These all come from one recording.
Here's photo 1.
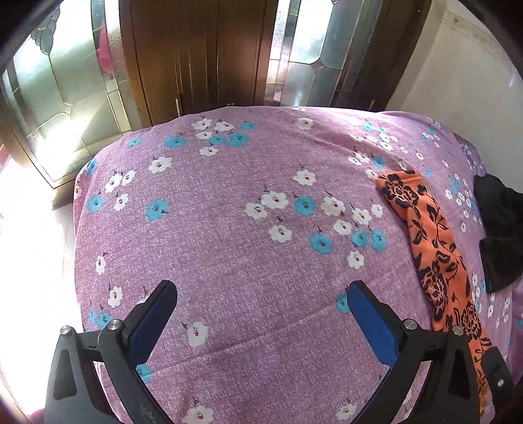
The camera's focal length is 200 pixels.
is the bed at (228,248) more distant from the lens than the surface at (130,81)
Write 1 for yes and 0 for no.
0

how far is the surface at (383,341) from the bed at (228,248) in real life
~0.13 m

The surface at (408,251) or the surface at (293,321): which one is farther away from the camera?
The surface at (408,251)

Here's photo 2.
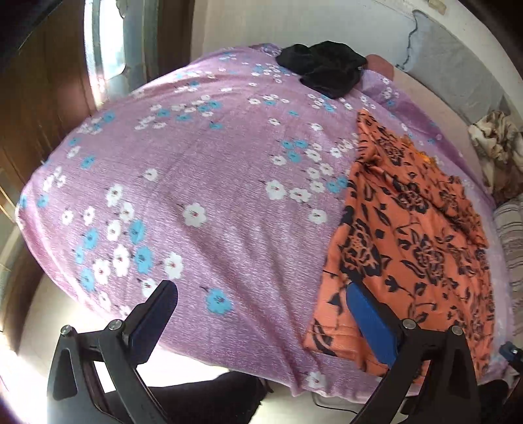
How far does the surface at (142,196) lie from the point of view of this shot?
~0.18 m

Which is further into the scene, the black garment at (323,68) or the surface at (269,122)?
The black garment at (323,68)

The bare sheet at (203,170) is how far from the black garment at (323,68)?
~0.51 m

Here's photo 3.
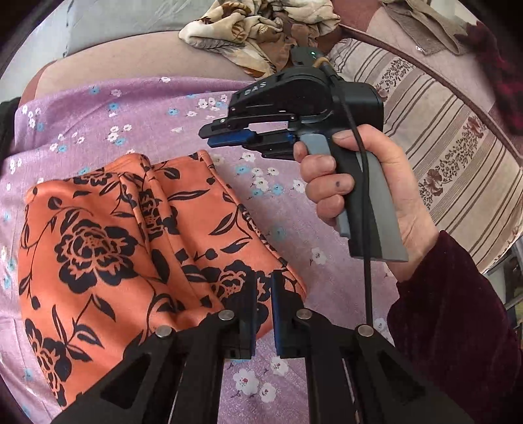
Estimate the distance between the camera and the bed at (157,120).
~0.33 m

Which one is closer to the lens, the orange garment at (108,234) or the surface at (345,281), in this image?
The orange garment at (108,234)

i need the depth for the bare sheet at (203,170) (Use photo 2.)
~0.21 m

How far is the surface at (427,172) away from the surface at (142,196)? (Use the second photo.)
~0.52 m

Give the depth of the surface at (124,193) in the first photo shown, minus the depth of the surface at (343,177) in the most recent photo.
0.05 m

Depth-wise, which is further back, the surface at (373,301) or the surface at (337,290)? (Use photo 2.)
The surface at (337,290)

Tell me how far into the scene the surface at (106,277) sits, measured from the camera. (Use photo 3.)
~0.10 m

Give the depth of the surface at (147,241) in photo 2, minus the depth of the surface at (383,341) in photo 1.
0.11 m

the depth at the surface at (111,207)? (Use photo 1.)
~0.17 m

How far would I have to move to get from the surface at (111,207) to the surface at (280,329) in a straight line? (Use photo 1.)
~0.21 m

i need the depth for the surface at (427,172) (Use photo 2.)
~0.32 m

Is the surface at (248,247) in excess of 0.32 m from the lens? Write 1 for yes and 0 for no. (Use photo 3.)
0

